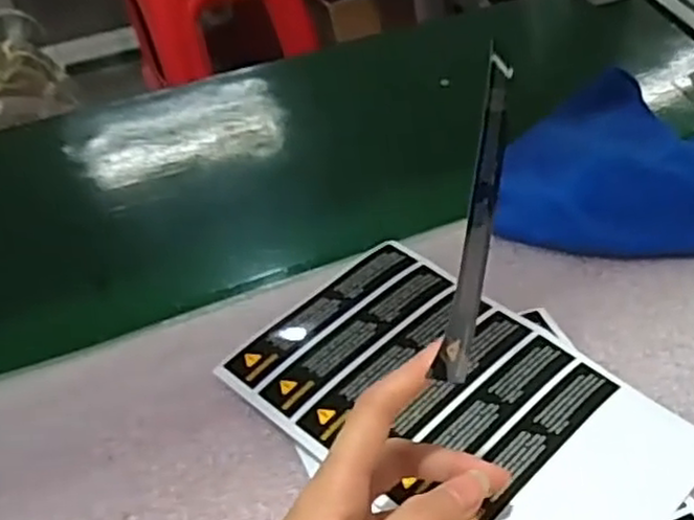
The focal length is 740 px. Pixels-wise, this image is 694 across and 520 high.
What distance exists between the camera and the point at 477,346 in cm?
37.3

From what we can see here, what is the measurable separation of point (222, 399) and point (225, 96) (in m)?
0.314

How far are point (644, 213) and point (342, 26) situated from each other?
4.550 feet

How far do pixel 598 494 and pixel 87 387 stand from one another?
0.259 metres

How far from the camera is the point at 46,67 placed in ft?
5.949

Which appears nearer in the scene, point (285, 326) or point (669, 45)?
point (285, 326)

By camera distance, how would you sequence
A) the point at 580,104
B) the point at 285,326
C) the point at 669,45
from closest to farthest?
the point at 285,326 < the point at 580,104 < the point at 669,45

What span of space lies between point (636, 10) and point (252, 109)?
1.092 ft

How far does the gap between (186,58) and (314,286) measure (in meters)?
1.245

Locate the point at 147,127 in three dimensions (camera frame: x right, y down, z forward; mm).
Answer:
(-141, -94, 608)

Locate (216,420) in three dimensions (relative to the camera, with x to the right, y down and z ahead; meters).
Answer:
(-0.063, 0.080, 0.377)

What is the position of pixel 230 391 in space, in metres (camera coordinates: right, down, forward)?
(-0.056, 0.067, 0.384)

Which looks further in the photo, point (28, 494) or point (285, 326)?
point (285, 326)

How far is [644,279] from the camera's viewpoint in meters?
0.398

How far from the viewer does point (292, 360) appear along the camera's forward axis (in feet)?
1.275

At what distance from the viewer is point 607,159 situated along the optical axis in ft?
1.450

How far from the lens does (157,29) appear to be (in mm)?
1589

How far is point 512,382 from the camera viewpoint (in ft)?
1.155

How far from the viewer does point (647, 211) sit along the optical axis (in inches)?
16.52

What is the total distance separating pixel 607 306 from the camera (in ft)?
1.277

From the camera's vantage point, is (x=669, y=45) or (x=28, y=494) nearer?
(x=28, y=494)

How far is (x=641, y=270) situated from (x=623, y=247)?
0.065ft

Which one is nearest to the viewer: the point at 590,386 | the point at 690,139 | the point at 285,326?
the point at 590,386
